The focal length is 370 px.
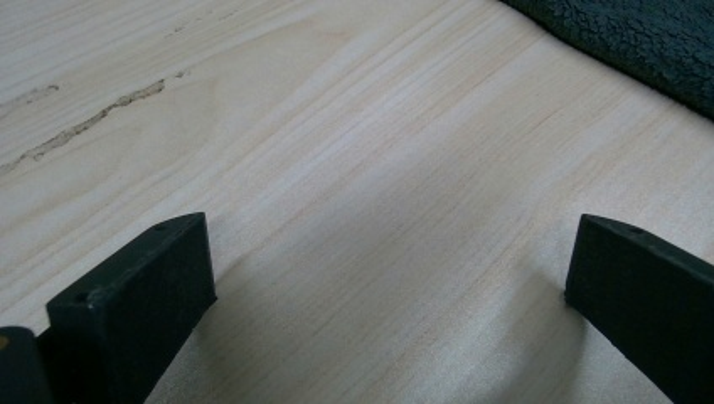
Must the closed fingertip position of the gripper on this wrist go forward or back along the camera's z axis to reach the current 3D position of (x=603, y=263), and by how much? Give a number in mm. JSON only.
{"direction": "back", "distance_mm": 36}

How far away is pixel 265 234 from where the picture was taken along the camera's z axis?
0.106m

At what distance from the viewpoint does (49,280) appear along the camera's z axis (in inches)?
3.93

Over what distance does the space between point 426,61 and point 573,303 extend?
0.311 feet

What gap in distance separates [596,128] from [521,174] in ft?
0.113

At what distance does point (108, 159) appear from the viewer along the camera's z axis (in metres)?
0.117

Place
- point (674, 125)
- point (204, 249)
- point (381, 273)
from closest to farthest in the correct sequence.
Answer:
1. point (204, 249)
2. point (381, 273)
3. point (674, 125)

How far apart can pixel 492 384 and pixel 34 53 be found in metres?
0.193

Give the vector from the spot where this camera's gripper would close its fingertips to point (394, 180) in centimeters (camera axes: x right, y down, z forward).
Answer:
(0.2, -1.4, 0.1)

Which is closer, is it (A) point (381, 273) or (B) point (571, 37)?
(A) point (381, 273)

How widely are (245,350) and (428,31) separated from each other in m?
0.130

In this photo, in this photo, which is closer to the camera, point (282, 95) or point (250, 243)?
point (250, 243)

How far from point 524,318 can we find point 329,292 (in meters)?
0.052

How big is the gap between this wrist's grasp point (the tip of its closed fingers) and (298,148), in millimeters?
38

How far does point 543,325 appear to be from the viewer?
95mm

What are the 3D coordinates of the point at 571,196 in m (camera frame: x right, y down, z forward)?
(0.066, -0.002, 0.112)

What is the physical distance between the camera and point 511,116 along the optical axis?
125 millimetres

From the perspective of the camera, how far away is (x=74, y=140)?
120mm

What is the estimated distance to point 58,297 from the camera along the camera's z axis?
0.055m

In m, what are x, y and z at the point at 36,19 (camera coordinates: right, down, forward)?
(-0.130, -0.074, 0.147)

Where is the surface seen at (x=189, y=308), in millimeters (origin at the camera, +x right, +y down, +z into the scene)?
(-33, 21, 72)

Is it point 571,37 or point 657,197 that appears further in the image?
point 571,37

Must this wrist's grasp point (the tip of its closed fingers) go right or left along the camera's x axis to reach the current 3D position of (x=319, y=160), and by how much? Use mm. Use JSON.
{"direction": "left", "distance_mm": 22}

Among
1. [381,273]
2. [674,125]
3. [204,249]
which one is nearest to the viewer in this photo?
[204,249]

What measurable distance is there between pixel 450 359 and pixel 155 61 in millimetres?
143

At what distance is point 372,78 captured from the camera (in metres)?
0.133

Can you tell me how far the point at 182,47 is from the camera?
14.0 centimetres
